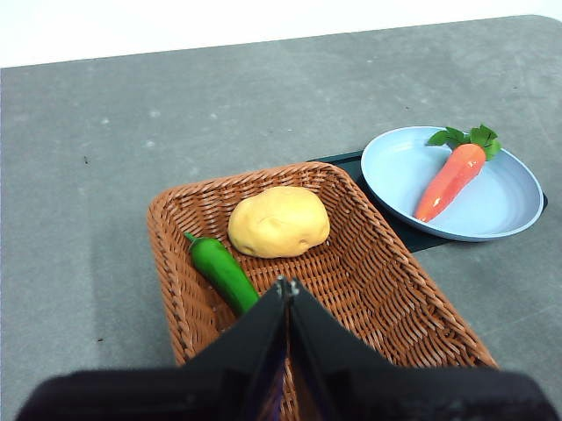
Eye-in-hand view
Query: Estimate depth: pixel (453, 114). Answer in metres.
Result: About 0.612 metres
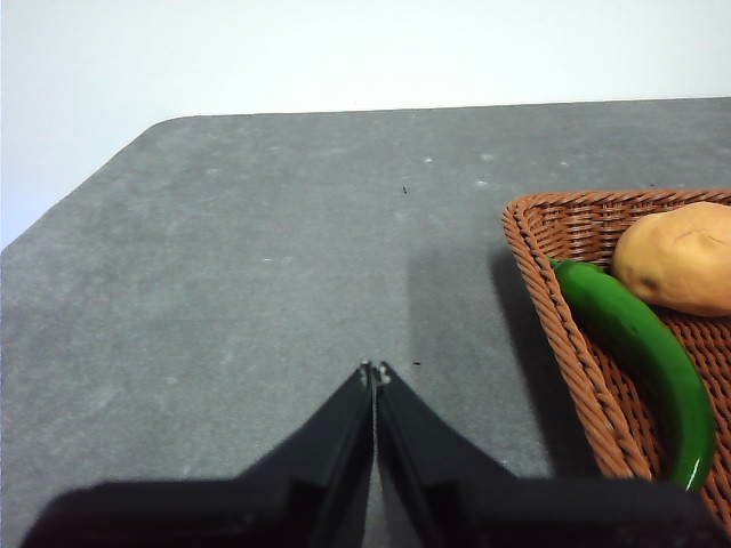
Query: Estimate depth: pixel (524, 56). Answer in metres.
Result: About 0.682 metres
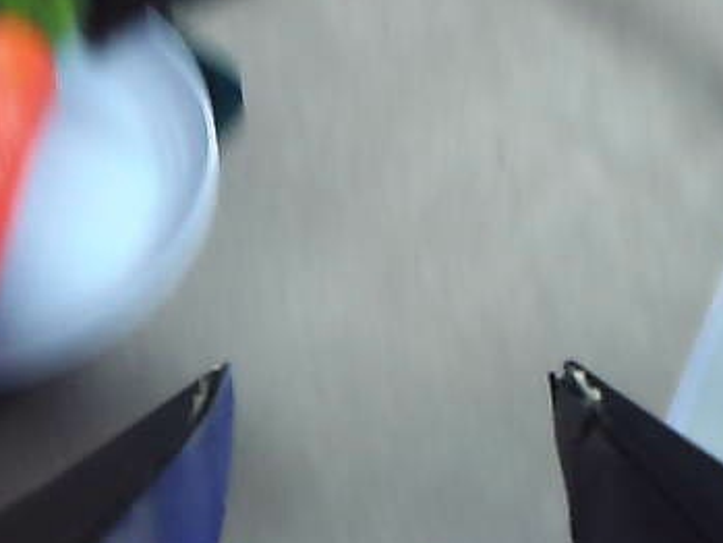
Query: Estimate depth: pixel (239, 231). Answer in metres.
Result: About 0.433 metres
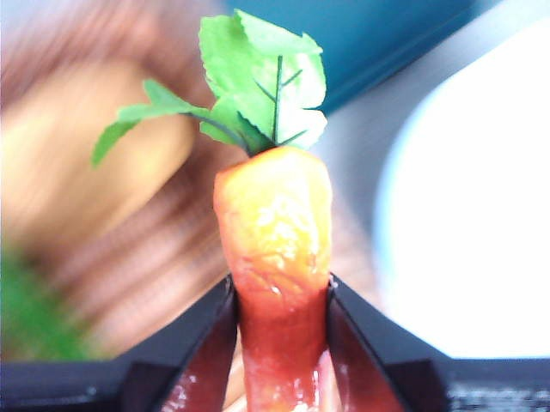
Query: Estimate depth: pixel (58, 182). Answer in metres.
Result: About 0.184 metres
